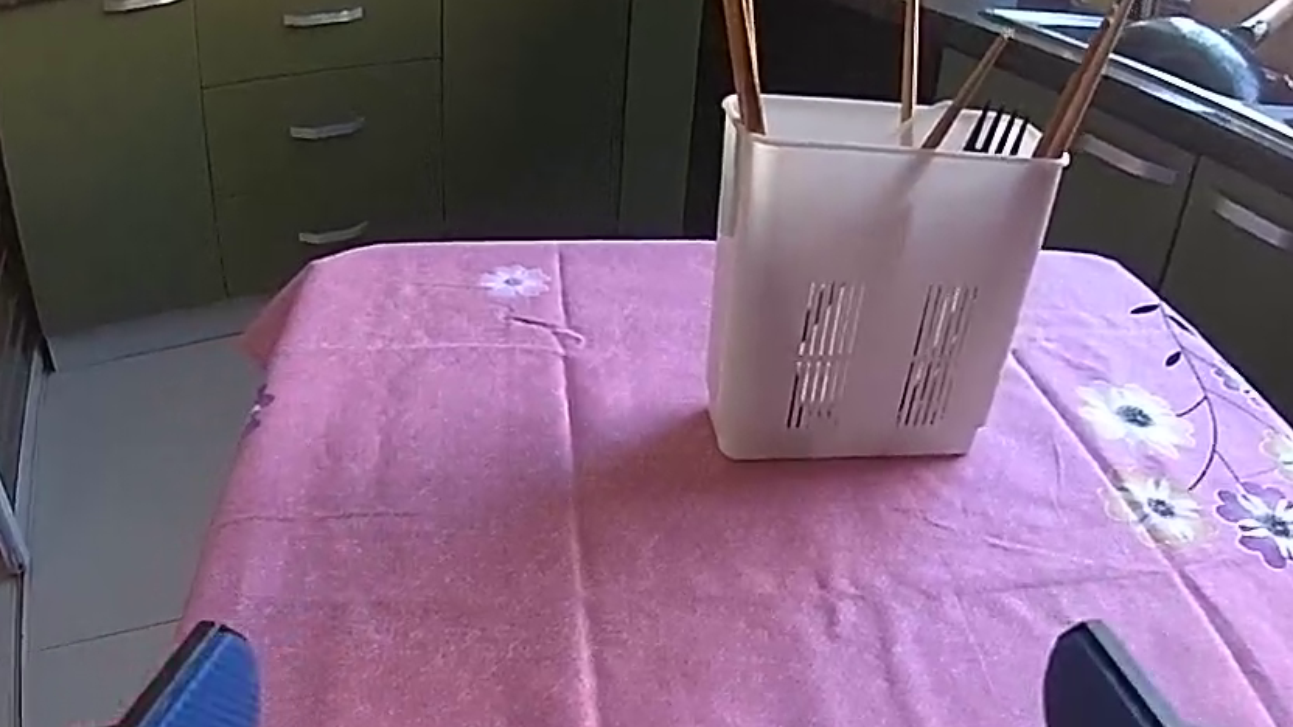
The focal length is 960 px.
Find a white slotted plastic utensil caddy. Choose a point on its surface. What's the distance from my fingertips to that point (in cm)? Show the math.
Where the fingertips would meet: at (646, 619), depth ≈ 13.1 cm
White slotted plastic utensil caddy: at (871, 272), depth ≈ 39.2 cm
Ahead = object depth - fingertip depth = 39.2 - 13.1 = 26.1 cm
Right of the fingertips ≈ 9.3 cm
Down from the fingertips ≈ -7.6 cm
Straight-line distance = √(ahead² + right² + down²) = √(26.1² + 9.3² + (-7.6)²) = 28.7 cm
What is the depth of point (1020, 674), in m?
0.337
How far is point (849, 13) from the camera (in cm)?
129.5
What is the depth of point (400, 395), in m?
0.472
